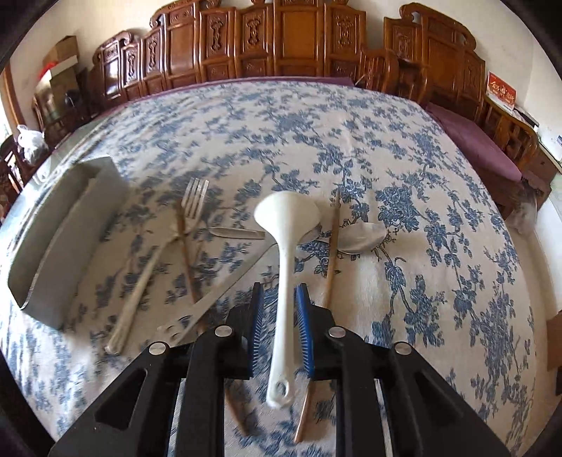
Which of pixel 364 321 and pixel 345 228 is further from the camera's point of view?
pixel 345 228

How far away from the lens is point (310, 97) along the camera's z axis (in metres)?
0.382

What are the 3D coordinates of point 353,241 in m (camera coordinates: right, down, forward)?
(0.059, 0.003, 0.168)

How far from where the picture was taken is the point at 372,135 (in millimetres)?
282

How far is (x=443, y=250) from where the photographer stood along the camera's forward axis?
16.2cm

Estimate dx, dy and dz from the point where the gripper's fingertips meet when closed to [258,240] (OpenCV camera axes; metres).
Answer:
(-0.018, -0.033, 0.046)

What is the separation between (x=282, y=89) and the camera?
425 mm

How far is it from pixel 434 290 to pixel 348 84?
101.1 cm

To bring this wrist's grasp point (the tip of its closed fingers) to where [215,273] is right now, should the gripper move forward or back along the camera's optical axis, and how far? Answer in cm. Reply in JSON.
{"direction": "forward", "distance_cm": 3.0}

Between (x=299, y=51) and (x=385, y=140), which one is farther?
(x=299, y=51)

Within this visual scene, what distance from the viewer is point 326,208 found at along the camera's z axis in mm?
194

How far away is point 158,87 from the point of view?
1.017 meters

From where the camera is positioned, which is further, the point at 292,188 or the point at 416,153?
the point at 416,153

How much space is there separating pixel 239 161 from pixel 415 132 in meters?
0.319

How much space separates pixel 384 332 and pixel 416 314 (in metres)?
0.032

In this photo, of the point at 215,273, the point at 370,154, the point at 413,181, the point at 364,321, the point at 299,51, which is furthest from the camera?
the point at 299,51

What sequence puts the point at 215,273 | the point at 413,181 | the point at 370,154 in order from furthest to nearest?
1. the point at 370,154
2. the point at 413,181
3. the point at 215,273

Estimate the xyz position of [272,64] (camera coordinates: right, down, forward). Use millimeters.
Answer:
(-41, -931, 891)

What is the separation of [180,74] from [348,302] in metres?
1.494

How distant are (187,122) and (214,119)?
5.8 cm

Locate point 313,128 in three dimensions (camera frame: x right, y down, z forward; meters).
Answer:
(0.050, -0.161, 0.291)

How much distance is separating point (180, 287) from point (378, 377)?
146 mm

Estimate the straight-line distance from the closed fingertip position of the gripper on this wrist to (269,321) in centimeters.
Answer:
2.3

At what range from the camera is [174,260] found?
0.166m

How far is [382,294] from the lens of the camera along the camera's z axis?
0.144 m

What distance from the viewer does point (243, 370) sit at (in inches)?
2.51

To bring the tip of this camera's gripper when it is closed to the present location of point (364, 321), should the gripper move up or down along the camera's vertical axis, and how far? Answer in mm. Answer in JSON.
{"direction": "down", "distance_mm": 21}
